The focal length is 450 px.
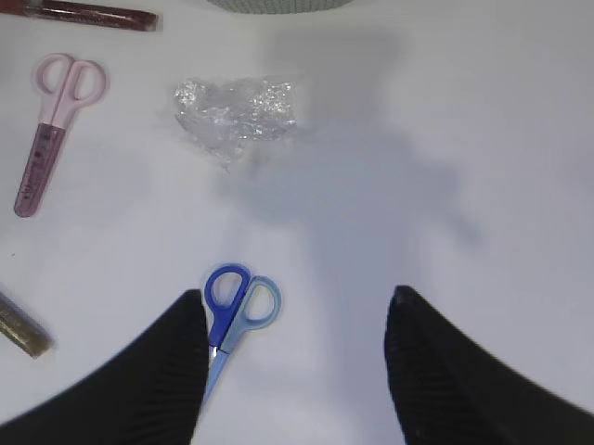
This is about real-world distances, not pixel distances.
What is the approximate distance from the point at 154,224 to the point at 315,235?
0.115m

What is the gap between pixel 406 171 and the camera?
321 mm

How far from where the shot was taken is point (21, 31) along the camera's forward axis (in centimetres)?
35.0

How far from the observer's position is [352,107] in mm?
329

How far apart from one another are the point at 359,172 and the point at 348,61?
0.271ft

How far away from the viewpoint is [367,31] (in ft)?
1.098

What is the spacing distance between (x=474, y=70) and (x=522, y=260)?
137mm

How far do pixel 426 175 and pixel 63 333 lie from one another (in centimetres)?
27.7

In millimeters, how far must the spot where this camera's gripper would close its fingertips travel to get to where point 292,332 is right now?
202

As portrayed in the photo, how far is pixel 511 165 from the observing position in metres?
0.318

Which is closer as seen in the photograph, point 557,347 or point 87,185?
point 557,347

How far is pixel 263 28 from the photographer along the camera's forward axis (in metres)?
0.340

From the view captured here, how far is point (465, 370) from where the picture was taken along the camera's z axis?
79 millimetres

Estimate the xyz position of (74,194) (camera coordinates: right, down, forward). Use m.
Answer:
(-0.163, -0.008, 0.333)

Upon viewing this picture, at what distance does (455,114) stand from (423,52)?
51mm

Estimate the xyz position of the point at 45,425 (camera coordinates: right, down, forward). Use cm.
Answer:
(-3.5, 3.1, 6.4)

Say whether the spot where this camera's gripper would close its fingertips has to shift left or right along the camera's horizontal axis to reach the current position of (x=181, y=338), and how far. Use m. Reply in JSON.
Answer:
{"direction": "left", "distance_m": 0.023}

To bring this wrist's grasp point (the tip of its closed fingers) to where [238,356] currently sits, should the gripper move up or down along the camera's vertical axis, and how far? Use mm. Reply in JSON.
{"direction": "down", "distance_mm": 79}

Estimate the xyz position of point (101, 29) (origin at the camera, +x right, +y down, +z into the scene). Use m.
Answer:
(-0.149, -0.133, 0.347)

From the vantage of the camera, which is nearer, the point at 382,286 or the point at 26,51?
the point at 382,286

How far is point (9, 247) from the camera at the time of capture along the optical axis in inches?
13.01

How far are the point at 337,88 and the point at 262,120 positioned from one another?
0.059m

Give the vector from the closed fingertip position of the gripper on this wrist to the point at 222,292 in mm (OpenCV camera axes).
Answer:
(-52, 36, 197)

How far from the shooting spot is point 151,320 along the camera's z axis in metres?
0.319
